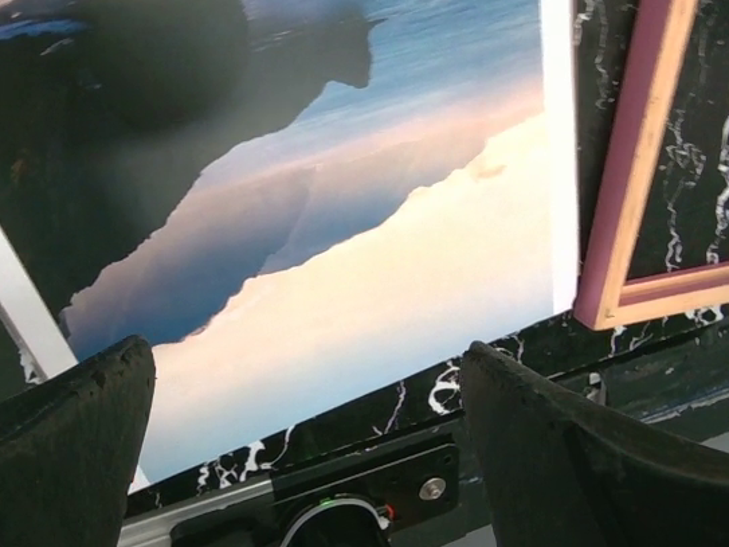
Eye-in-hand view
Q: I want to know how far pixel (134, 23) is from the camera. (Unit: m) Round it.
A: The depth is 0.22 m.
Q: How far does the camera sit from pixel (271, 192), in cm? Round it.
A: I'd estimate 27 cm.
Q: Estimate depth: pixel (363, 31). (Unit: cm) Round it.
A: Estimated at 26 cm.
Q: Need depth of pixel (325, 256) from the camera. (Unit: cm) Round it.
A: Around 30 cm.
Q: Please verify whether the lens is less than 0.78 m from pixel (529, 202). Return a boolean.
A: True
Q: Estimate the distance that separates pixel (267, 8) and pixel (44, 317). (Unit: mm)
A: Around 170 mm.
